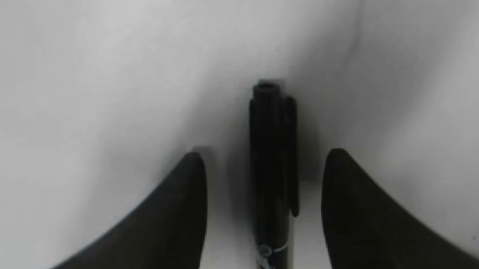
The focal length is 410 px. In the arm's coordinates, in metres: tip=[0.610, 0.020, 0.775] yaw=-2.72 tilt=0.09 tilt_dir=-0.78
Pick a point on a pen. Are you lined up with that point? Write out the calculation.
Pen: at (273, 111)
Where the gripper would land: (266, 184)
Gap right in the image ≈ 0.003 m
Gap up in the image ≈ 0.023 m
Image right, in the arm's axes = (cos(yaw), sin(yaw)) = (cos(-2.72), sin(-2.72)) = (-0.912, -0.409)
Image up, in the arm's axes = (-sin(yaw), cos(yaw)) = (0.409, -0.912)
Move = gap right × image right + gap up × image up = 0.003 × (-0.912, -0.409) + 0.023 × (0.409, -0.912) = (0.007, -0.022) m
Goal = tip + move = (0.610, 0.020) + (0.007, -0.022) = (0.617, -0.002) m
Length of the move = √(0.007² + (-0.022)²) = 0.023 m
Lined up (within 0.02 m)? 0.023 ≥ 0.02, so no
